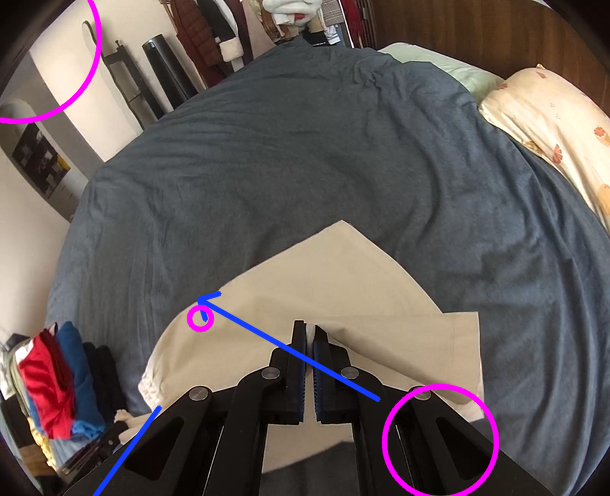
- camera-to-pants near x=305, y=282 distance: 0.257 meters.
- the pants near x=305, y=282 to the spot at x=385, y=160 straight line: 0.229 meters.
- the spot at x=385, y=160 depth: 0.327 meters.
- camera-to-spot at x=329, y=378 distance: 0.079 meters.
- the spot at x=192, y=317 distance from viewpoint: 0.259 meters.
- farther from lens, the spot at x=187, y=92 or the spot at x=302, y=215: The spot at x=187, y=92.
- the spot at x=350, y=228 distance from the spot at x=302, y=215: 0.072 meters.
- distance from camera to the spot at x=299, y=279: 0.260 meters.
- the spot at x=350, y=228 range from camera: 0.295 meters.
